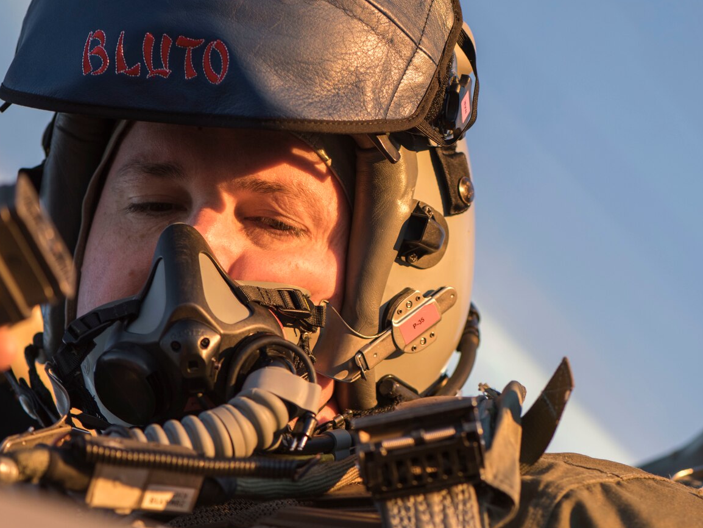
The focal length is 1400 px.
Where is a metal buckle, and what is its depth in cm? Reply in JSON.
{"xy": [421, 447], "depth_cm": 67.2}
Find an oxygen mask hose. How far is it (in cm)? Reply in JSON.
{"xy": [248, 406], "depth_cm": 74.0}
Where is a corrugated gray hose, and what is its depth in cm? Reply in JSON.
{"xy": [223, 427], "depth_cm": 72.0}
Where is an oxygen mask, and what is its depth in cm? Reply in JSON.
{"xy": [197, 356], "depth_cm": 79.5}
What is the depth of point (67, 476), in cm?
63.2
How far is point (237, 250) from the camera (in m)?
0.87
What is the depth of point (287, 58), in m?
0.88
